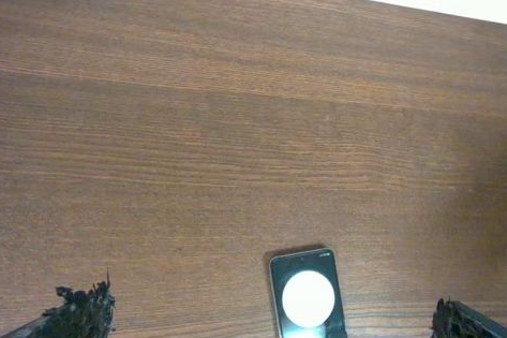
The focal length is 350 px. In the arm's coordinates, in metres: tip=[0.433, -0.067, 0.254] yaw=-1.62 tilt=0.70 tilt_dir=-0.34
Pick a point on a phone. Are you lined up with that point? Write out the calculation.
Phone: at (306, 289)
Where the gripper would land if lowered straight down: (214, 280)
Error right in the image ~ 0.095 m
Error up in the image ~ -0.009 m
Image right, in the arm's axes = (cos(yaw), sin(yaw)) = (cos(-1.62), sin(-1.62)) = (-0.049, -0.999)
Image up, in the arm's axes = (-sin(yaw), cos(yaw)) = (0.999, -0.049)
Move = error right * image right + error up * image up = 0.095 * (-0.049, -0.999) + (-0.009) * (0.999, -0.049) = (-0.014, -0.094) m
Goal = tip + move = (0.433, -0.067) + (-0.014, -0.094) = (0.419, -0.161) m
Length of the move = sqrt((-0.014)**2 + (-0.094)**2) = 0.095 m
Lined up (within 0.02 m)? 0.095 >= 0.02, so no
